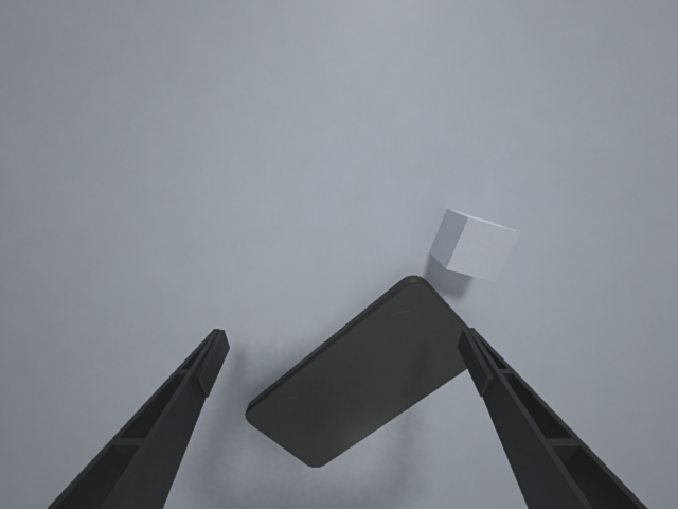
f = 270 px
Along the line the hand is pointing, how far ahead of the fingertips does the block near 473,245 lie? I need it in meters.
That'd be 0.027 m.
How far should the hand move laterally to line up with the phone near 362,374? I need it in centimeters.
My estimate is 1.3 cm to the right.
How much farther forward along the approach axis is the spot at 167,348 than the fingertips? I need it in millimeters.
About 36 mm.
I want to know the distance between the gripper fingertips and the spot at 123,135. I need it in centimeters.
I estimate 14.7 cm.
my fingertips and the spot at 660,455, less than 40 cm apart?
Yes
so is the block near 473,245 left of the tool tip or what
No
